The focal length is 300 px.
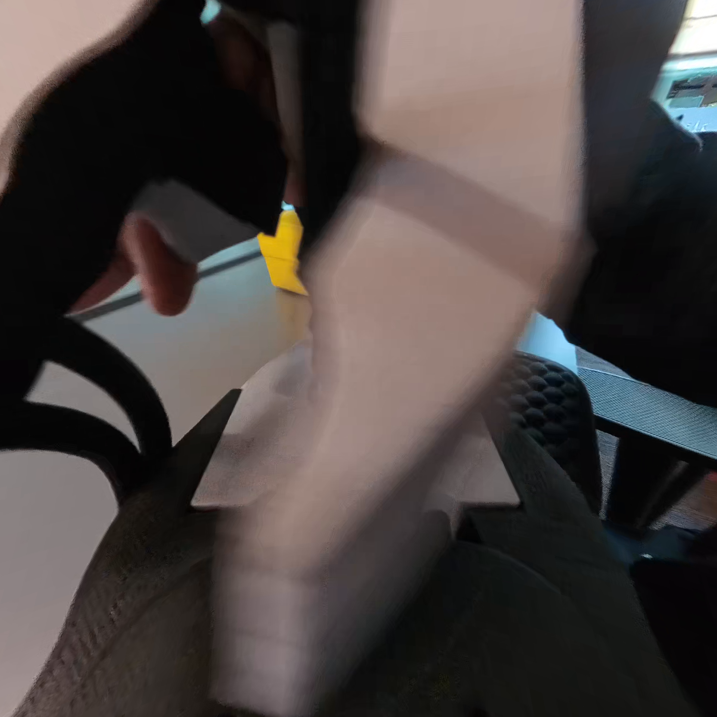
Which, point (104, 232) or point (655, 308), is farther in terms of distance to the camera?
point (655, 308)

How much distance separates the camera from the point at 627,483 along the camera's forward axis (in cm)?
34.2

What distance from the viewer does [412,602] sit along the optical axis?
45mm

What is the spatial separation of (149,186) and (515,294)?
6.6 centimetres

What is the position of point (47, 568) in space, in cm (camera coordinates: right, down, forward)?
(-16.3, 11.1, 15.8)

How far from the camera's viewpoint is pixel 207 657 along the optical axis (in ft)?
0.13

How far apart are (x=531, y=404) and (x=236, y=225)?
0.759 ft

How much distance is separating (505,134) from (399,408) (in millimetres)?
35

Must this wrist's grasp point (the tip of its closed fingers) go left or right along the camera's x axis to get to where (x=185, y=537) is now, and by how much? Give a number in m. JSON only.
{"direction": "left", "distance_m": 0.032}

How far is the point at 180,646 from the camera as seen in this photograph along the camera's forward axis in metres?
0.04

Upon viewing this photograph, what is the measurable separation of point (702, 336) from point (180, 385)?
0.39m

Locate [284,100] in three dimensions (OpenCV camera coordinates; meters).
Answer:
(-0.015, -0.052, 0.061)

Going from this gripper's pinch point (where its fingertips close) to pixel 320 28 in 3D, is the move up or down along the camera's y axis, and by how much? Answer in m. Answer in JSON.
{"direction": "up", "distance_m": 0.033}

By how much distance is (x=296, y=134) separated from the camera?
0.06 m

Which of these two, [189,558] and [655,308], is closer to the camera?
[189,558]

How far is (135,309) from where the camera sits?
16.90 inches

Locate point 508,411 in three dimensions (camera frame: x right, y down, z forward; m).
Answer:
(0.042, 0.015, 0.085)

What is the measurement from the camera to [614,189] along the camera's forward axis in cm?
9.8

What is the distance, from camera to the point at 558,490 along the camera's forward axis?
0.07m

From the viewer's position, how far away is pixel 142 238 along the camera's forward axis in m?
0.09

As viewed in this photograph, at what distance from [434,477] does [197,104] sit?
0.08m

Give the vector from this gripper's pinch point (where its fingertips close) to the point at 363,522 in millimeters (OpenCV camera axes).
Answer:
(2, 36, -95)

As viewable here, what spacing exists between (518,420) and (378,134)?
2.98 inches

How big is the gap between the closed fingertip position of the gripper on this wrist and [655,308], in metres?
0.18
